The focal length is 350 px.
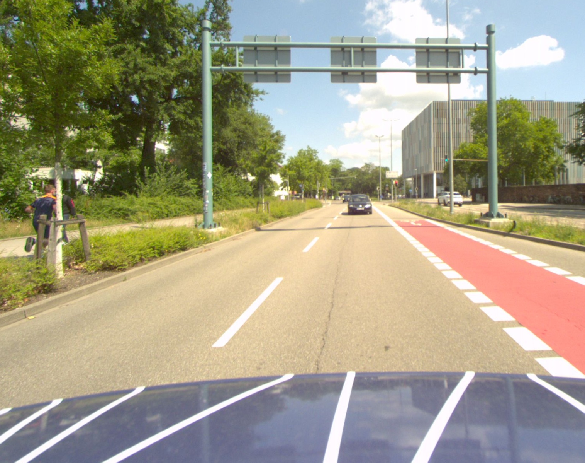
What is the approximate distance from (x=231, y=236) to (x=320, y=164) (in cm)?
6739

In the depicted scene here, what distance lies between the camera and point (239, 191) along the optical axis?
3589 centimetres

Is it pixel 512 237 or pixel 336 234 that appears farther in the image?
pixel 336 234

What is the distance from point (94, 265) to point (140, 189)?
18028mm

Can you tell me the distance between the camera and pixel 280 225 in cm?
1936

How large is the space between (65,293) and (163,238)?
3.04 metres

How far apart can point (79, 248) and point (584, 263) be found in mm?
10027

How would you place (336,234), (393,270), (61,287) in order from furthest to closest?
(336,234), (393,270), (61,287)

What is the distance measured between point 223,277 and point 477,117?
57.5 metres

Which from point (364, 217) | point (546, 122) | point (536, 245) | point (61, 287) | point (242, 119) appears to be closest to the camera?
point (61, 287)

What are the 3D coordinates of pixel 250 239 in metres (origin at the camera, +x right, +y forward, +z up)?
(-1.50, 14.09, -0.25)

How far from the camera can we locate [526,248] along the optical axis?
8441mm

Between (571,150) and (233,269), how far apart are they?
3451 cm

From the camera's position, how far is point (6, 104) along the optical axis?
6.73m

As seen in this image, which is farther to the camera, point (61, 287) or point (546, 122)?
point (546, 122)

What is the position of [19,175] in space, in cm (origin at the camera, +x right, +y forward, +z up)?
(-1006, 1507, 221)

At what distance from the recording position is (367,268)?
771 cm

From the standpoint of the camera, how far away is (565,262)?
671cm

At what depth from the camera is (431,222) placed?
16596 millimetres

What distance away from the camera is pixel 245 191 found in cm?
3764

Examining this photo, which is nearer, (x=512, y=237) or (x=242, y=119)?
(x=512, y=237)

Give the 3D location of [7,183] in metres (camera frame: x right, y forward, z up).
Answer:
(-10.53, 15.23, 1.94)

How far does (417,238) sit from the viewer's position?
11.5 metres
